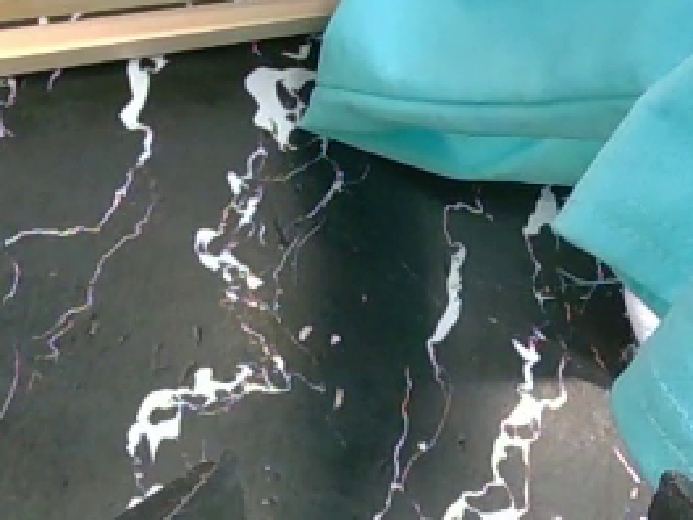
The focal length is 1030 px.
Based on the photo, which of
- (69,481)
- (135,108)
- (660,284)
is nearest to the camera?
(660,284)

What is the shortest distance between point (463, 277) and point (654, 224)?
0.204 metres

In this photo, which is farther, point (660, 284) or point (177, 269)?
point (177, 269)

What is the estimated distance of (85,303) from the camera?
37.8 cm

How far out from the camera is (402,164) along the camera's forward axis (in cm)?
44.3

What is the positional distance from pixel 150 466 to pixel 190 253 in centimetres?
8.4

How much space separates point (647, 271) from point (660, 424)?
0.057 metres

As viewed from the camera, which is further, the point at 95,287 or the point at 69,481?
the point at 95,287

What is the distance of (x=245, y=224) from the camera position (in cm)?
41.0

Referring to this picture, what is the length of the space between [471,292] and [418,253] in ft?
0.089

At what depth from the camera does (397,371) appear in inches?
15.73

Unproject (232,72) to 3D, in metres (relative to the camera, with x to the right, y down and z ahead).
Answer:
(-0.046, -0.076, 0.440)

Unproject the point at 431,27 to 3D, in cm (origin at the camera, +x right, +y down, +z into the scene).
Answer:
(3.1, -8.2, 37.5)

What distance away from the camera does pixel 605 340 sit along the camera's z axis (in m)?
0.433

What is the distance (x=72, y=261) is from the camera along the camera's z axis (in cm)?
38.4

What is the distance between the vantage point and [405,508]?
375 mm

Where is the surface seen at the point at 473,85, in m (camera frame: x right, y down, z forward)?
(0.043, -0.058, 0.348)

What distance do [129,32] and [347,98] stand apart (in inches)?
3.48

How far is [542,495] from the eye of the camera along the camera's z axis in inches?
15.45

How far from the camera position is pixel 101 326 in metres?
0.376

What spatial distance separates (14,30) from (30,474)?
161 millimetres

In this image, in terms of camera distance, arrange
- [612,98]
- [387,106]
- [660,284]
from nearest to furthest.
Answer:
[660,284]
[612,98]
[387,106]

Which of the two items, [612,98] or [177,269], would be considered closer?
[612,98]
